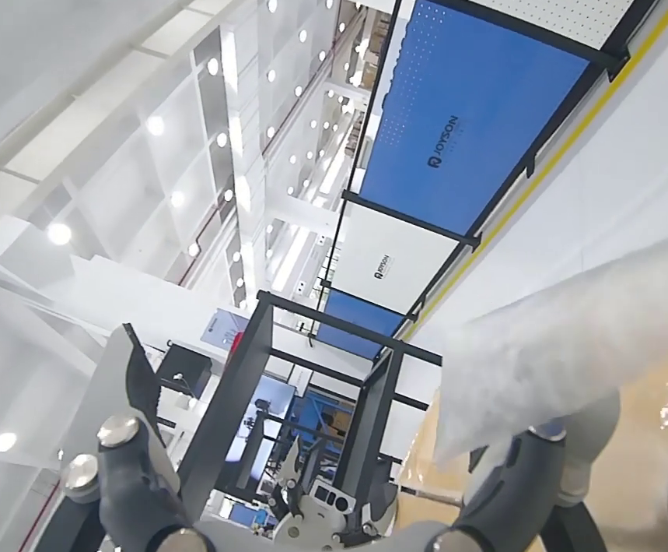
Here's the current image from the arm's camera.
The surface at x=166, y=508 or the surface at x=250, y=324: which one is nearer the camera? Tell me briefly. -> The closer one is the surface at x=166, y=508.
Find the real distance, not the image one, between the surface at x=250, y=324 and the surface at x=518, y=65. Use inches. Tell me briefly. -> Somewhere around 82 inches.
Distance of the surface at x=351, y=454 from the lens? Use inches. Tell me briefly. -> I'd estimate 38 inches.
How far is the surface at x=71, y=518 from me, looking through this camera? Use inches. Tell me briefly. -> Maybe 3 inches.
